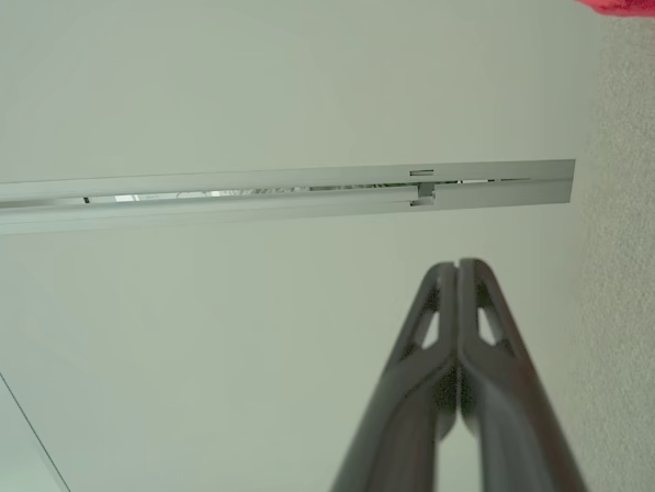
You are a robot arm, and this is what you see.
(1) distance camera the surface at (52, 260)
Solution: 93.5cm
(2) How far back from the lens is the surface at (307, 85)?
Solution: 73.5cm
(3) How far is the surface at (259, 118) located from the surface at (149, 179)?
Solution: 19.2cm
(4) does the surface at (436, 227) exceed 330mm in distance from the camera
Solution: Yes
